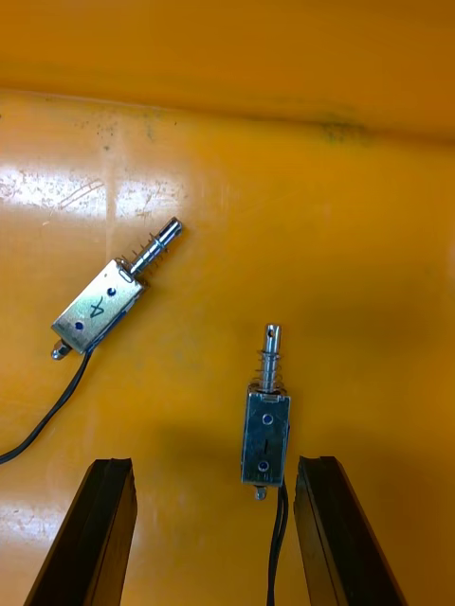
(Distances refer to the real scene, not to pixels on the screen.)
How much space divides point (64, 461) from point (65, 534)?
2.34 inches

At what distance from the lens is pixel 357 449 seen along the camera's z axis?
0.137m

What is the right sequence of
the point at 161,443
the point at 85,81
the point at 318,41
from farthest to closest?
1. the point at 161,443
2. the point at 85,81
3. the point at 318,41

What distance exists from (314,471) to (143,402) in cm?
6.4

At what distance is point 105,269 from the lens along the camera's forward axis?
11.7 cm

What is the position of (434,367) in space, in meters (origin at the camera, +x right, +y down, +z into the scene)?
(0.079, 0.027, 0.134)

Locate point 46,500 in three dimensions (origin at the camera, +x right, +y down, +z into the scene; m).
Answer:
(-0.064, 0.077, 0.137)

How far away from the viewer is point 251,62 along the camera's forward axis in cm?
9.7

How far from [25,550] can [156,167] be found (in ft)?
0.494

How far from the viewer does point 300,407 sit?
13.5 cm

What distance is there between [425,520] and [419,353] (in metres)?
0.064

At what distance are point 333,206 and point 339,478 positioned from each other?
86 mm

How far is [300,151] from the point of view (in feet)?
0.421

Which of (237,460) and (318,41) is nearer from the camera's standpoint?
(318,41)

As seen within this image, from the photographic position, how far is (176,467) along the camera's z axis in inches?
5.39

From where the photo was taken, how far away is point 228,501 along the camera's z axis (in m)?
0.138

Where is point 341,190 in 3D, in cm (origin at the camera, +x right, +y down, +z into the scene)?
(4.3, -3.6, 12.9)

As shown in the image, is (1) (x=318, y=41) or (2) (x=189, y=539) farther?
(2) (x=189, y=539)

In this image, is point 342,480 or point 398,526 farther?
point 398,526

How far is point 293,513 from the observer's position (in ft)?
0.452

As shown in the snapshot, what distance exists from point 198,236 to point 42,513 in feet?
0.389

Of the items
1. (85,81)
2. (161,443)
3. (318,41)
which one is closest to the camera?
(318,41)

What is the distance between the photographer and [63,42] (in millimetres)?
98
